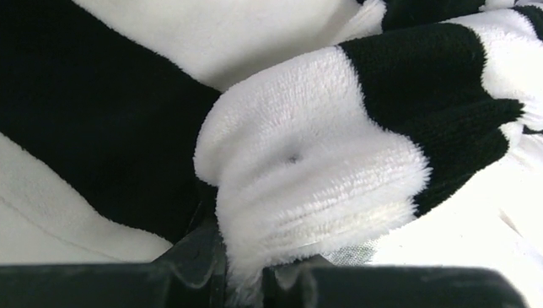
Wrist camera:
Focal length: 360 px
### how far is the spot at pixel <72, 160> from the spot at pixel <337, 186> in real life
They're about 11.6 centimeters apart.

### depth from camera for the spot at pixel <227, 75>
Close to 14.7 centimeters.

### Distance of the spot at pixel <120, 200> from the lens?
Estimated at 15.7 centimeters.

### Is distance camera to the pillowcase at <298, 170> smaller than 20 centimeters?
yes

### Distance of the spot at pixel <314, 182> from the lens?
It's about 9.4 centimeters away.

